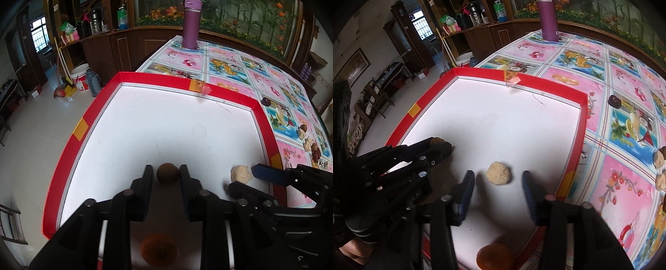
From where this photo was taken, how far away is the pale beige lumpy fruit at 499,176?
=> Somewhere near 11.7 cm.
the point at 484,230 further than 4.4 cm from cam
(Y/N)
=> Y
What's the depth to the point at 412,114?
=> The depth is 19.7 cm.
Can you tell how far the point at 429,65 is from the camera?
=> That's 267.5 cm.
